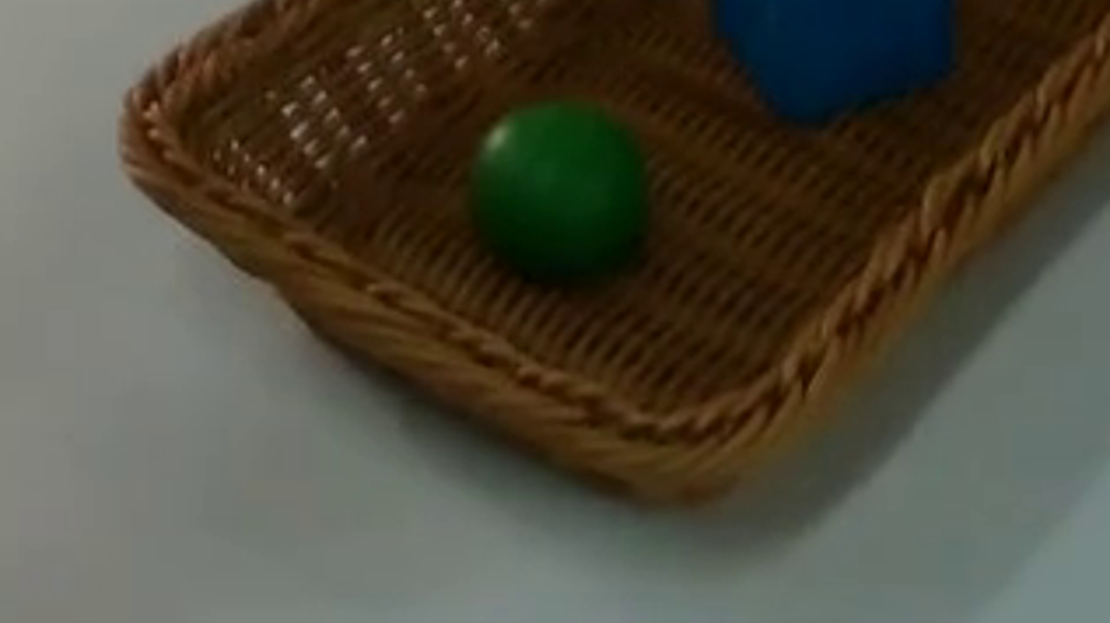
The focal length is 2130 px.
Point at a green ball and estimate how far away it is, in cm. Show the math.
Pixel: (562, 197)
Opposite edges: (562, 103), (562, 281)
Apparent size = 281 - 103 = 178 px
Real size ~ 4.4 cm
Depth = focal length * real size / apparent size = 2130 * 4.4 / 178 = 52.7 cm
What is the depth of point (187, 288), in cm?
56.5
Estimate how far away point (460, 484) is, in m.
0.516
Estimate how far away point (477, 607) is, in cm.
49.1
